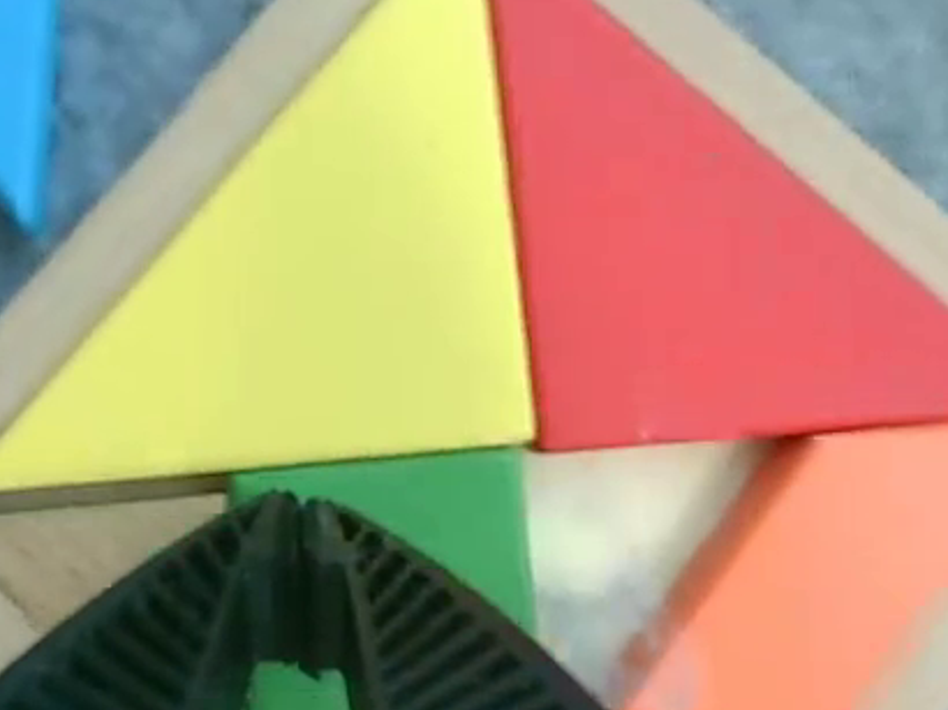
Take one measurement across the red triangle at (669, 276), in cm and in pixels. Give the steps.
Physical size ~ 4.6 cm
Edges: (539, 429), (773, 155)
Size in the image = sqrt((773 - 539)**2 + (429 - 155)**2) = 360 px
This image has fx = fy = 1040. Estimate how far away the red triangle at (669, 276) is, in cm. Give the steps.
Distance from the camera = focal length * physical size / size in the image = 1040 * 4.6 / 360 = 13.3 cm
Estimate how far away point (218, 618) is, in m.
0.10
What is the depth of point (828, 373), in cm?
13.1
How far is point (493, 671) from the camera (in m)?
0.09
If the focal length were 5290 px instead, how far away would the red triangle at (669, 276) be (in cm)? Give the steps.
Distance from the camera = focal length * physical size / size in the image = 5290 * 4.6 / 360 = 67.6 cm
